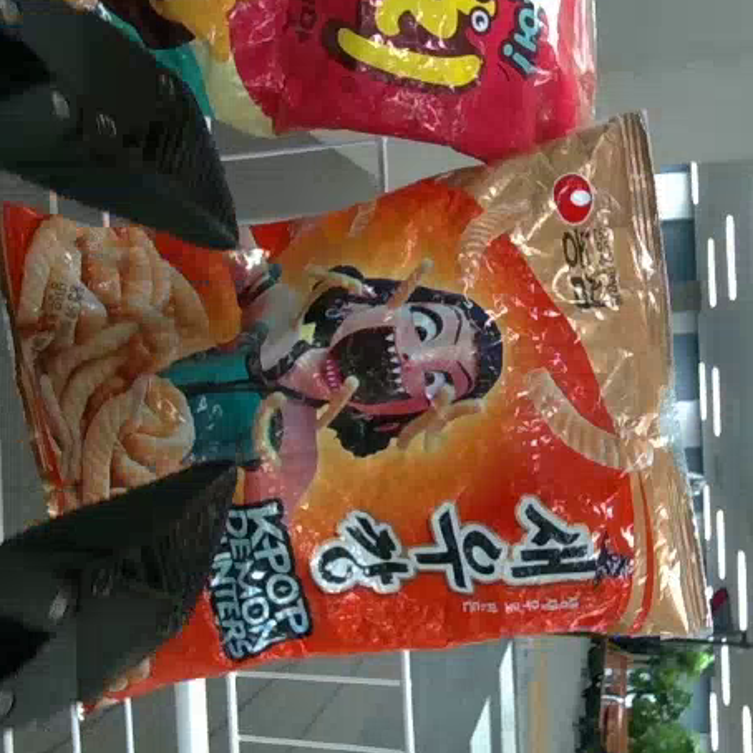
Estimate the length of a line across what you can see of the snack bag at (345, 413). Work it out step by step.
Real span ≈ 18.0 cm
Edges: (84, 446), (670, 373)
Span in pixels = √((670 - 84)² + (446 - 373)²) = 591 px
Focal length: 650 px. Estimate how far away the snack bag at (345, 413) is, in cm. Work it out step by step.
Depth = focal length × real span / span in pixels = 650 × 18.0 / 591 = 19.8 cm
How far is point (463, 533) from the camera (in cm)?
20.3
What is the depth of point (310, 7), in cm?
18.1
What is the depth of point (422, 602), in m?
0.21
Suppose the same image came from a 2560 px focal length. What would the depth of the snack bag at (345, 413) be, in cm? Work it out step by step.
Depth = focal length × real span / span in pixels = 2560 × 18.0 / 591 = 78.0 cm
